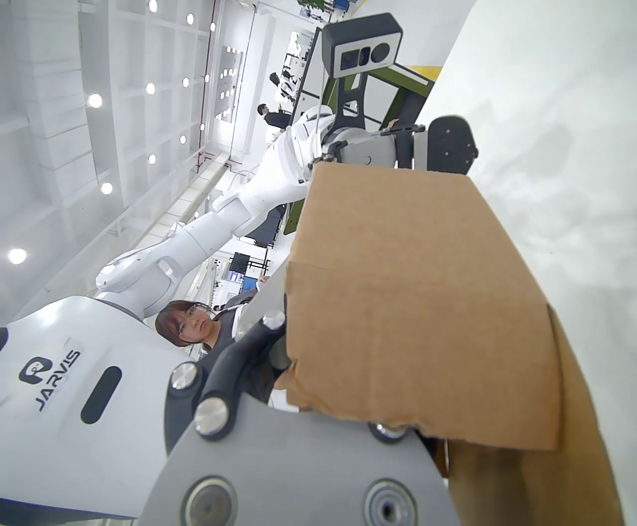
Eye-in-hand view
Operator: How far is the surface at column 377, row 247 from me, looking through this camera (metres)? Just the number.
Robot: 0.073
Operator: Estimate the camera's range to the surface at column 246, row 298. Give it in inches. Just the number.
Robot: 40.5
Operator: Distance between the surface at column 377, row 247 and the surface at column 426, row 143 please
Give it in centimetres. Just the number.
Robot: 17.7
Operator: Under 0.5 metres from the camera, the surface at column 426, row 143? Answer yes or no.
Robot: Yes
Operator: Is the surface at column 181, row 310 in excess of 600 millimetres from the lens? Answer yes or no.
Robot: Yes
